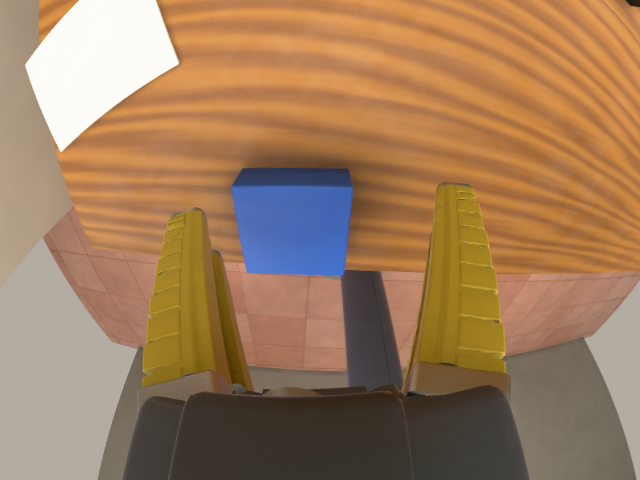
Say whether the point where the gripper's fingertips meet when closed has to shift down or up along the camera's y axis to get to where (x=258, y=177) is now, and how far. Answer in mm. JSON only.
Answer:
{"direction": "up", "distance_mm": 40}

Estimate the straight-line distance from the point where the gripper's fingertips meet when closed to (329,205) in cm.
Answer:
5.6

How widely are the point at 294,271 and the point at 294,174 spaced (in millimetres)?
87

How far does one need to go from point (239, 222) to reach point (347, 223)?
8.5 cm

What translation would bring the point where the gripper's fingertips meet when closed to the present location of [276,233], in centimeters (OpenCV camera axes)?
(-3.5, 0.2, 6.8)

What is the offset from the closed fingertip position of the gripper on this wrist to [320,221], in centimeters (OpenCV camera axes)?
(0.0, -0.7, 6.1)

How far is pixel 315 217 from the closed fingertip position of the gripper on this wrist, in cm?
6.0

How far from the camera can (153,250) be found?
0.272 meters

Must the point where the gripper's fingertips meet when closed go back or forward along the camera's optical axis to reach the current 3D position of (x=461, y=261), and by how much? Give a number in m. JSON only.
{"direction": "back", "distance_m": 0.066}

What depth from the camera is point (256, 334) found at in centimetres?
170.8

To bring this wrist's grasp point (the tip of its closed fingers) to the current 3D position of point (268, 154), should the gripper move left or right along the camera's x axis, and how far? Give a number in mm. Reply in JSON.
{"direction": "left", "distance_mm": 42}

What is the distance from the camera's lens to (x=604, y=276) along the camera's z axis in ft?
4.864

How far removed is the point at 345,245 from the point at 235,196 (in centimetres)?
9.6

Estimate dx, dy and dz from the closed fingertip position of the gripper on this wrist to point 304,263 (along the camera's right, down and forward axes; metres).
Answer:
(-0.014, 0.028, 0.088)

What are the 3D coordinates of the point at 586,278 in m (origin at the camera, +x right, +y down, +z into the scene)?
(2.237, 0.323, 1.472)

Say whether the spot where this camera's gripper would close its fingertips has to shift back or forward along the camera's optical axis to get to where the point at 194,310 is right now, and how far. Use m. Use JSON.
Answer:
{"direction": "back", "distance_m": 0.068}

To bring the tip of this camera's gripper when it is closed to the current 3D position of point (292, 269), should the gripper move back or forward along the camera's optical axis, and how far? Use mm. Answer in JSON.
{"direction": "forward", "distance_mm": 93}

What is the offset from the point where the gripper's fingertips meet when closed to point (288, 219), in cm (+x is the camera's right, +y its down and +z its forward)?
(-2.5, -0.8, 6.0)

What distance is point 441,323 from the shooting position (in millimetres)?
65

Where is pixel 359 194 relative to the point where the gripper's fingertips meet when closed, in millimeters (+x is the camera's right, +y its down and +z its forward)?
(34, -32, 86)
